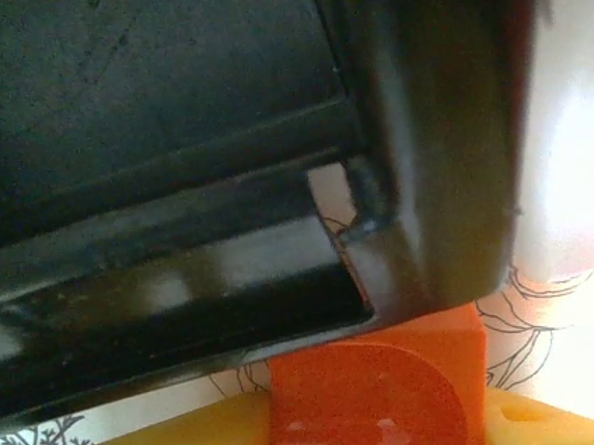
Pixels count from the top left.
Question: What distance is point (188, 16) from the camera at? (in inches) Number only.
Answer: 3.3

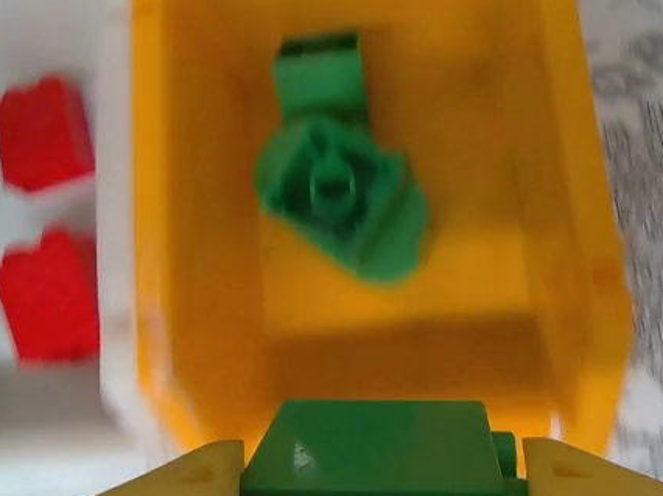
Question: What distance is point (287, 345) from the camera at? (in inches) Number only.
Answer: 8.9

